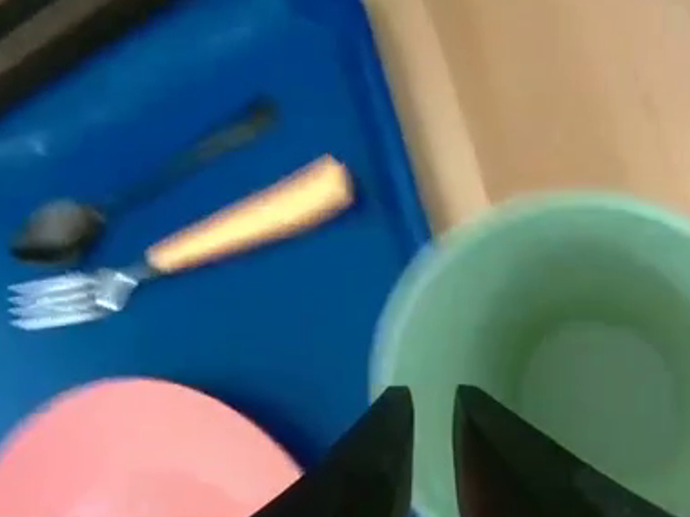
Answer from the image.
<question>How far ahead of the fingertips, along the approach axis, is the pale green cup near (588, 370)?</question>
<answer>99 millimeters</answer>
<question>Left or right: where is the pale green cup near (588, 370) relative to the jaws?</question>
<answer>Right</answer>
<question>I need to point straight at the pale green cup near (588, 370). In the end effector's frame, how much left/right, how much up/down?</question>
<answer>67 millimeters right / 39 millimeters down</answer>
